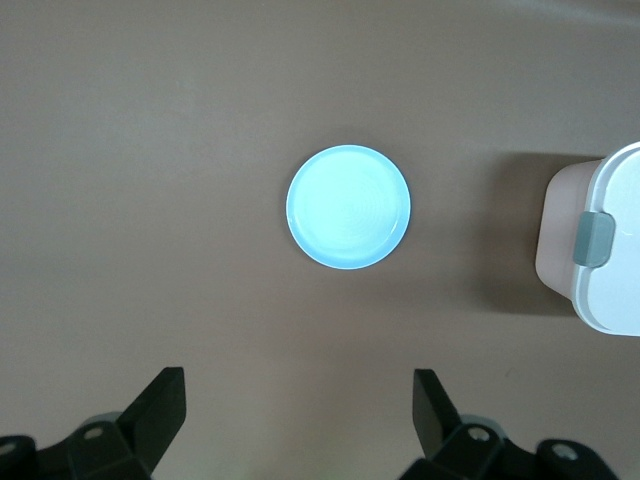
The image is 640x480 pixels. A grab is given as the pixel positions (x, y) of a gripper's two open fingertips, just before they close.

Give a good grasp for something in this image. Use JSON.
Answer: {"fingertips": [[303, 255], [342, 213]]}

